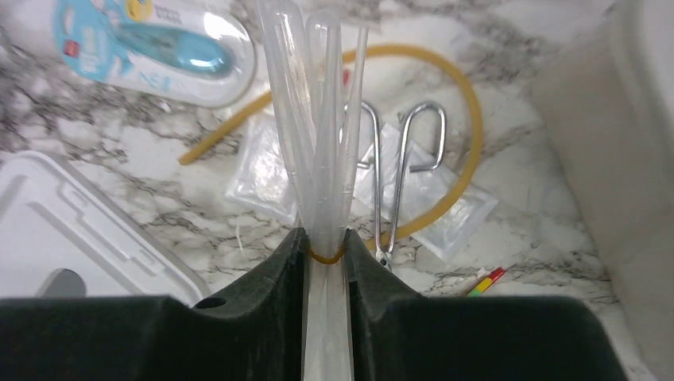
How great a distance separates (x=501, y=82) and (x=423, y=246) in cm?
13.1

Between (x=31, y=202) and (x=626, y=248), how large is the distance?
1.410 feet

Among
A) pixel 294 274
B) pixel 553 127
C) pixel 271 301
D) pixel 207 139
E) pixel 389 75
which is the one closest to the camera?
pixel 271 301

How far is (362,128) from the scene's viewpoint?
25.5 cm

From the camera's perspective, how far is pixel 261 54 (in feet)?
0.846

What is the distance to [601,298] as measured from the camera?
254mm

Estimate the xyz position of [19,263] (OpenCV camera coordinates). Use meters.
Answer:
(-0.275, 0.062, 0.294)

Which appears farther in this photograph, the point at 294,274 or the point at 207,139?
the point at 207,139

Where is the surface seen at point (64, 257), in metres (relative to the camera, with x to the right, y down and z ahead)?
(-0.231, 0.055, 0.287)

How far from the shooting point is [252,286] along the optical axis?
0.276 feet

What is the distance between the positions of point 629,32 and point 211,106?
0.249m

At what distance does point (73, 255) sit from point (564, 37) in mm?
412

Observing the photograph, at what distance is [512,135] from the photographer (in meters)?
0.244

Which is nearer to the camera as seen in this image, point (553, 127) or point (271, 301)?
point (271, 301)

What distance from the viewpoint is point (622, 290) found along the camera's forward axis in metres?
0.228

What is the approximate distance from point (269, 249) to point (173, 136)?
0.120m

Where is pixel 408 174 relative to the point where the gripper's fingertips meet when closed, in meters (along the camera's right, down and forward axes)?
(0.057, -0.032, 0.105)

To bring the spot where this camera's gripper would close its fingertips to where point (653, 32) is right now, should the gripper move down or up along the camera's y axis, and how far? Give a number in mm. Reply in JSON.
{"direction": "up", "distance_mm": 66}

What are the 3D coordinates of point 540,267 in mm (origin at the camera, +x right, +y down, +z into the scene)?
(151, 56, 256)

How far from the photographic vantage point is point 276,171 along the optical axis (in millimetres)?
265

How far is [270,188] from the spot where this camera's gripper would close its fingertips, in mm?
129

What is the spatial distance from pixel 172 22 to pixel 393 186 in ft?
0.680

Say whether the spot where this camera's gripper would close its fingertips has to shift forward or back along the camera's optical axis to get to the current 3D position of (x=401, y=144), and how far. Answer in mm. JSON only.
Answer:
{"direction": "forward", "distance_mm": 103}

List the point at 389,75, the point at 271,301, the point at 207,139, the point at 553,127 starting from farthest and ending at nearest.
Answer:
the point at 207,139 > the point at 389,75 > the point at 553,127 > the point at 271,301

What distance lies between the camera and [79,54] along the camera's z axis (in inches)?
10.75

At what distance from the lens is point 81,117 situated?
283 mm

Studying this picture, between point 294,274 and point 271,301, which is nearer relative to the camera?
point 271,301
